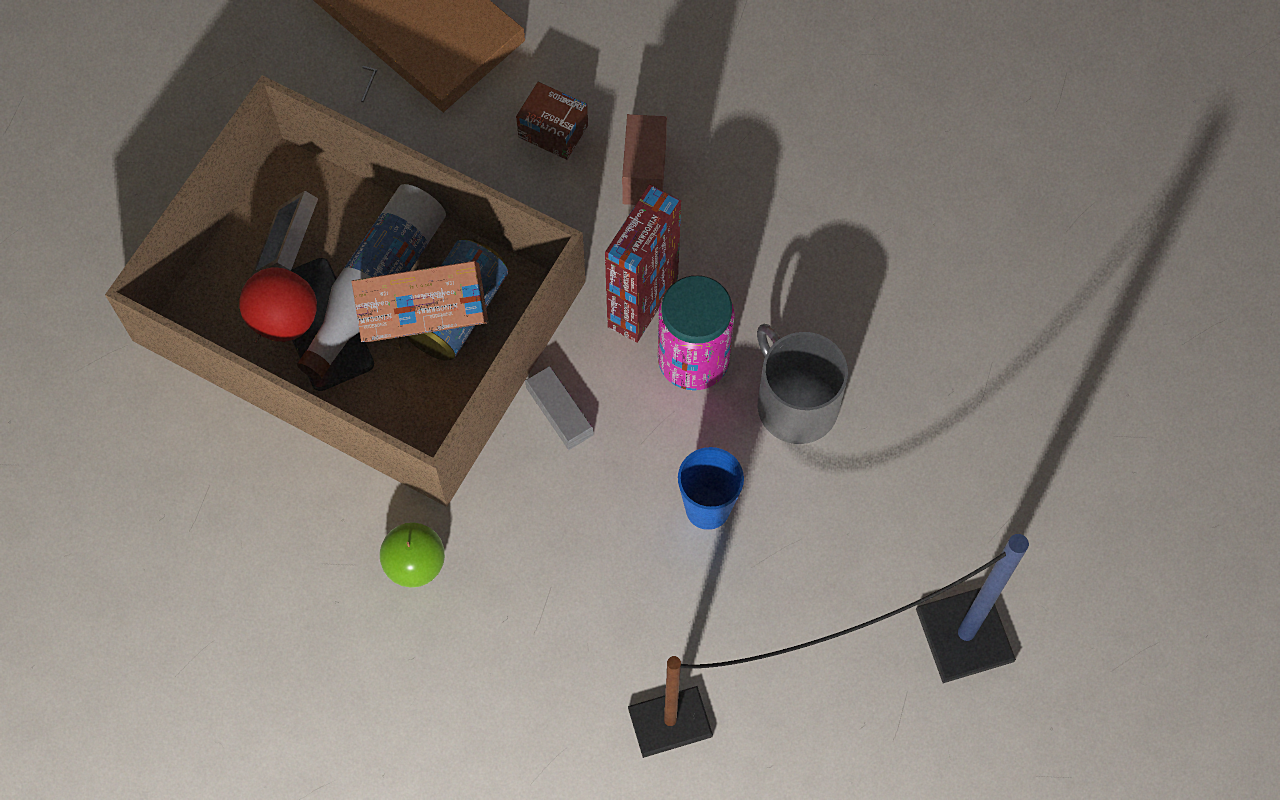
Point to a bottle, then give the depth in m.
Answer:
(374, 259), 2.075 m

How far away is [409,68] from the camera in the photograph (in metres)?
2.234

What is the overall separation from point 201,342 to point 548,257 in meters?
0.386

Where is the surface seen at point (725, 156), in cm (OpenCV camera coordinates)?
(9.7, -27.7, 222.3)

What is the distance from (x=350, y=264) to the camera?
6.825 ft

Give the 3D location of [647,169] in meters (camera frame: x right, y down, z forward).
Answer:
(0.008, -0.253, 2.145)

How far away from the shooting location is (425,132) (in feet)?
7.331

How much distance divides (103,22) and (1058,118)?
111.7cm

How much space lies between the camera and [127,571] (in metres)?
2.039

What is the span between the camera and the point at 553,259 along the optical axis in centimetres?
213.2

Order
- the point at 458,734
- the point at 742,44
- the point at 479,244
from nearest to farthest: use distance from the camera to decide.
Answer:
the point at 458,734, the point at 479,244, the point at 742,44

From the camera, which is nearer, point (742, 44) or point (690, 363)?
point (690, 363)

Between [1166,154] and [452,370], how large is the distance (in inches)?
33.34

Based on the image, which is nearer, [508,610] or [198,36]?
[508,610]

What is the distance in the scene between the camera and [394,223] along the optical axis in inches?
82.34

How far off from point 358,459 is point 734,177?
53.2 centimetres

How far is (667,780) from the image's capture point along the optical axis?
1.957 metres

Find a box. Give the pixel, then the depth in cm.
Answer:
(643, 155), 215.2 cm

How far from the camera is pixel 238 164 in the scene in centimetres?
215.5
